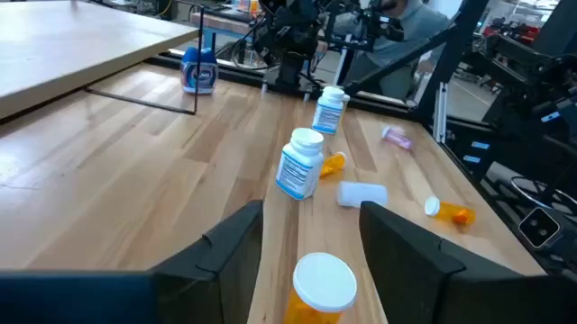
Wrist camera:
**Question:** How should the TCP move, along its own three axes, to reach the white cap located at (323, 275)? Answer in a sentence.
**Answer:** The arm brings its fingertips to the white cap located at (323, 275) by translating the gripper 1.3 cm right, 8.9 cm down and 7.0 cm forward.

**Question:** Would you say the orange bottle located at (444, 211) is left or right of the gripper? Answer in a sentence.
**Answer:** The orange bottle located at (444, 211) lies to the gripper's right.

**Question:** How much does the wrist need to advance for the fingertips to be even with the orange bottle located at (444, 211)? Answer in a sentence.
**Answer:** The approach depth from the fingertips to the orange bottle located at (444, 211) is about 26.6 cm.

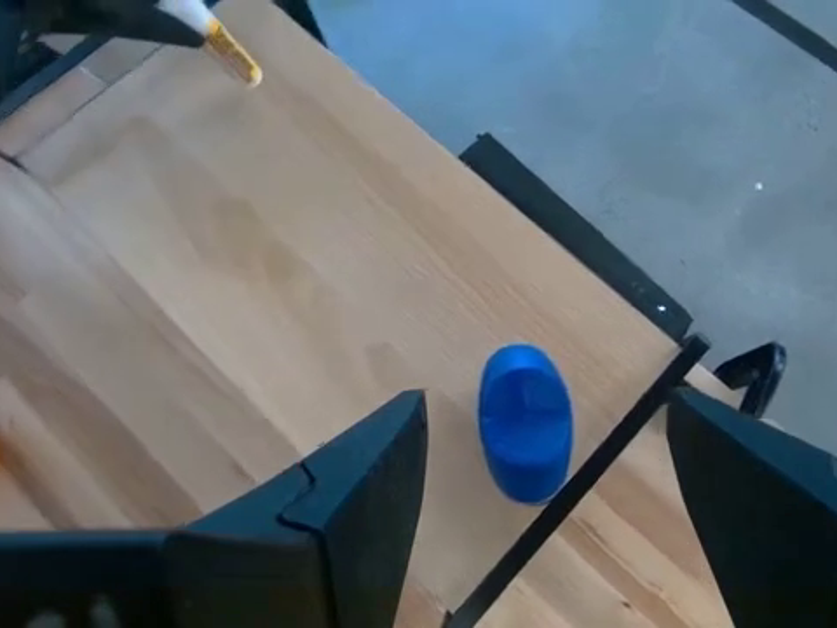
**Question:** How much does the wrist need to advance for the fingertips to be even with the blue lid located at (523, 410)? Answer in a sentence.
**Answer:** The approach depth from the fingertips to the blue lid located at (523, 410) is about 11.3 cm.

